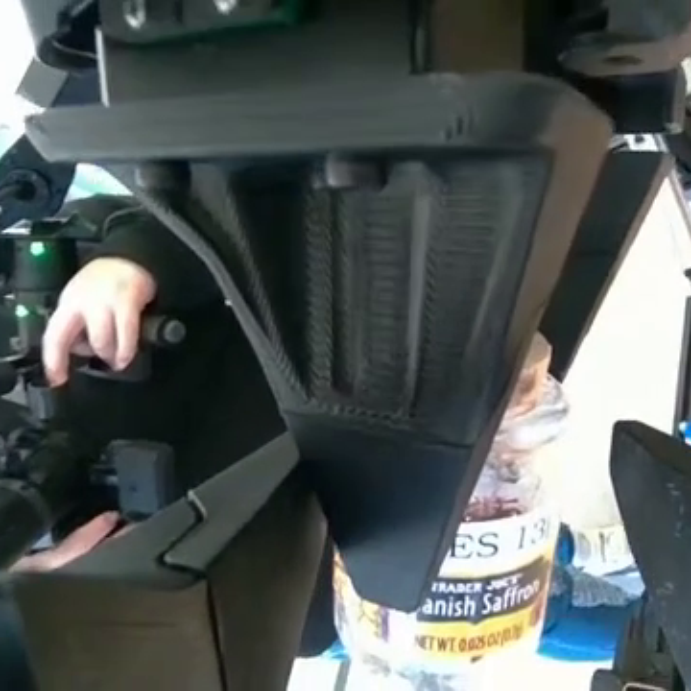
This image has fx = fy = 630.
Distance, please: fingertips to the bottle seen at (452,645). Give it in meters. It's 0.033 meters.
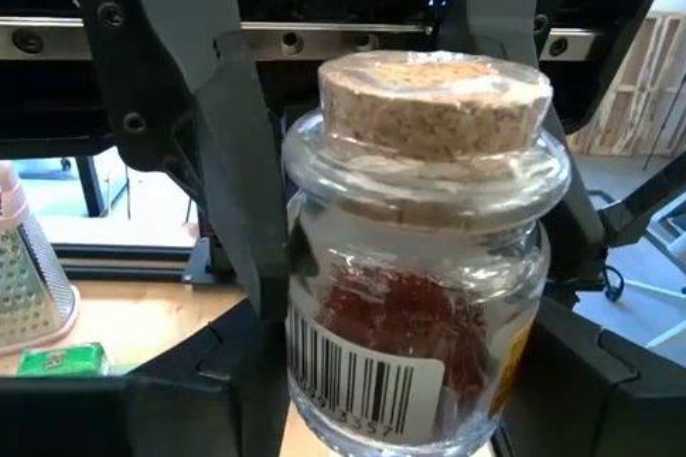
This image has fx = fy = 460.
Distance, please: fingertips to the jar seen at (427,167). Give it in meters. It's 0.063 meters.
